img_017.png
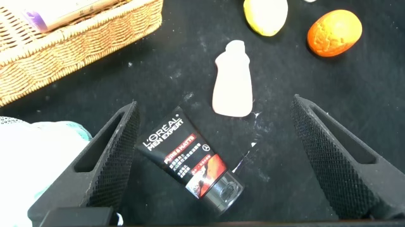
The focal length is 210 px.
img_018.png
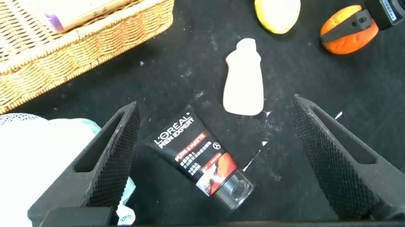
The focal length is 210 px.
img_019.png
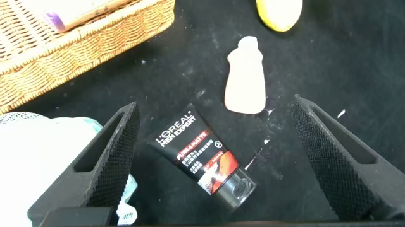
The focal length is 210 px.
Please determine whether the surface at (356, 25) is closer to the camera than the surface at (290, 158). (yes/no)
No.
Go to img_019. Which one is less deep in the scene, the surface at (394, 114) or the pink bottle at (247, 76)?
The pink bottle at (247, 76).
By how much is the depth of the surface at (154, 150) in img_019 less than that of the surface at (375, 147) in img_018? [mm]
82mm.
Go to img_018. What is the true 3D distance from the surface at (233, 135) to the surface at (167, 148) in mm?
Approx. 93mm.
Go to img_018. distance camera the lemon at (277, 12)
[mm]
Approx. 311mm.
